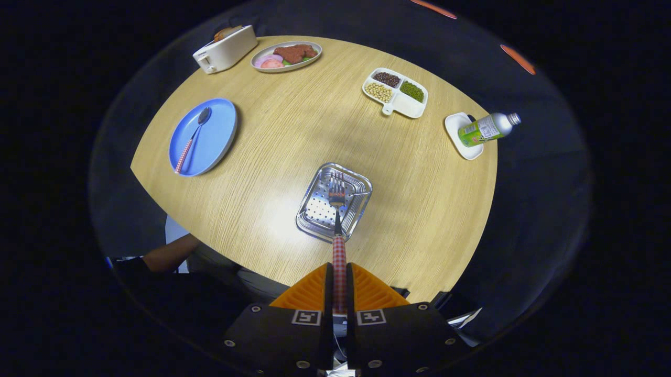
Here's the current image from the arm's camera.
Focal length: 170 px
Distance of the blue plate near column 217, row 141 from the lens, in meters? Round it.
Somewhere near 0.28 m.

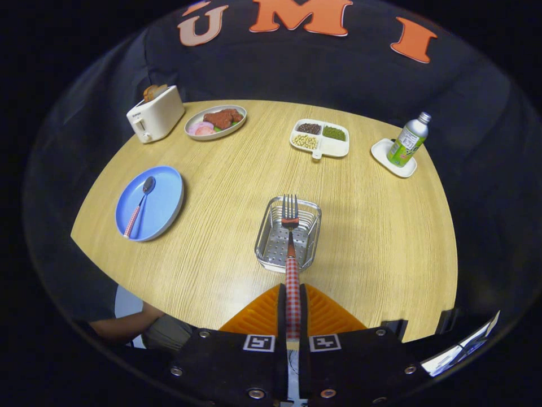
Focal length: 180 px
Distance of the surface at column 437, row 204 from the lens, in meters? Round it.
Somewhere near 0.34 m.

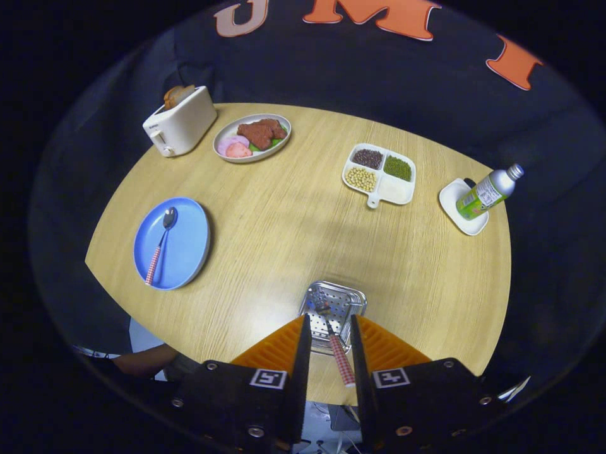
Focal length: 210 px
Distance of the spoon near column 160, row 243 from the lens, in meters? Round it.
Somewhere near 0.36 m.

